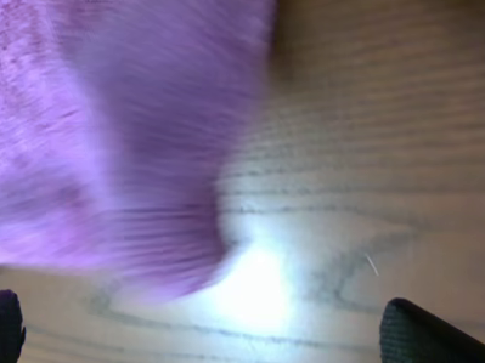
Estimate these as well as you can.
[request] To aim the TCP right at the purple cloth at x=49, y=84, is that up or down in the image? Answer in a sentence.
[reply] Head up to aim at the purple cloth at x=49, y=84.
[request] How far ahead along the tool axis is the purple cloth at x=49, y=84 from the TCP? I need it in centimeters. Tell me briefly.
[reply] 13.3 cm or so.
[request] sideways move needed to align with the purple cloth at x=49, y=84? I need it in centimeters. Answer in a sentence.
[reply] My estimate is 7.8 cm left.
